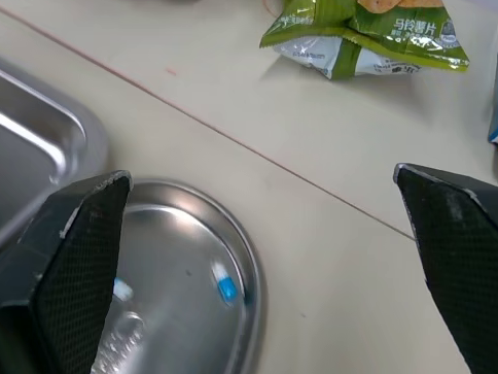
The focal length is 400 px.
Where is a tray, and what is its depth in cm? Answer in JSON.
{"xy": [174, 343], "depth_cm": 19.1}
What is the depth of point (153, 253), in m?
0.218
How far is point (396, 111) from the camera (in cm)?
33.7
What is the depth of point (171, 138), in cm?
27.3
